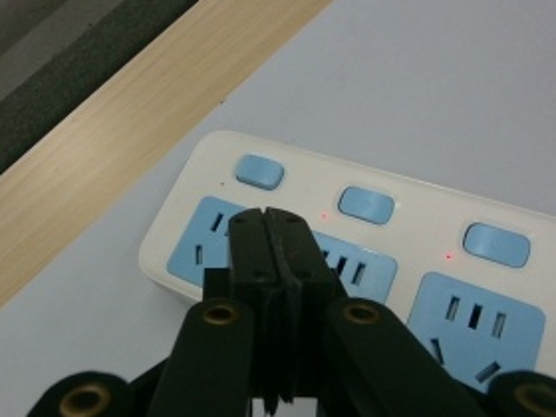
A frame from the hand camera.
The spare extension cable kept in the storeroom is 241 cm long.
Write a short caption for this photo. Black gripper over a power strip
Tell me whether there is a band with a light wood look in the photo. Yes, a light wood-look band runs across the upper left.
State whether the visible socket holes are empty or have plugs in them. The visible socket holes are empty.
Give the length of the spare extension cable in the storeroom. 241 cm
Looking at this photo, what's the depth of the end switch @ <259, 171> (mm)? roughly 168 mm
